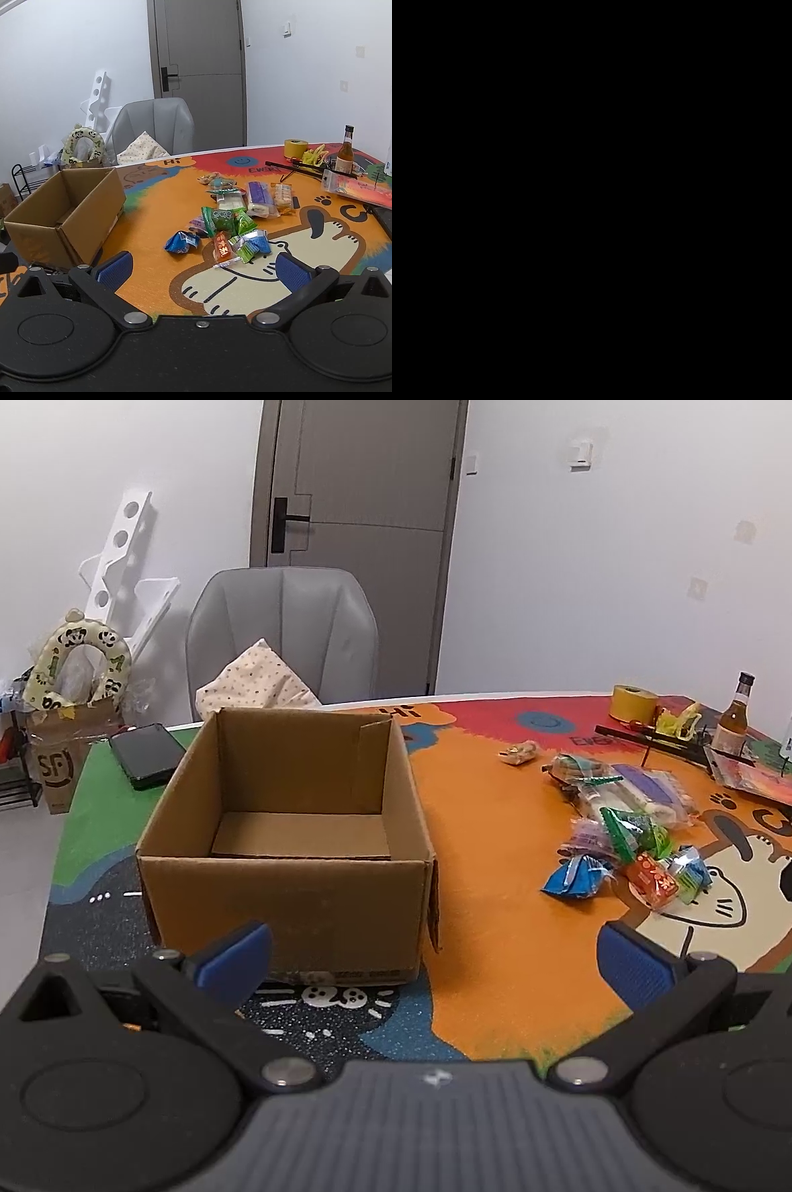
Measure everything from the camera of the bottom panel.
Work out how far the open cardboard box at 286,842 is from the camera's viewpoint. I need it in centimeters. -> 41.6 centimeters
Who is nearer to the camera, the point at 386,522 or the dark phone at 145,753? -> The dark phone at 145,753
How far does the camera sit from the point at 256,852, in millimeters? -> 396 millimeters
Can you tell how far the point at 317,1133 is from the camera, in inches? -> 1.9 inches
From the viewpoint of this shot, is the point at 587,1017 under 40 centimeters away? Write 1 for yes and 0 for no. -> 1
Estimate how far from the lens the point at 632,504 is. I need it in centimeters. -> 111.9 centimeters
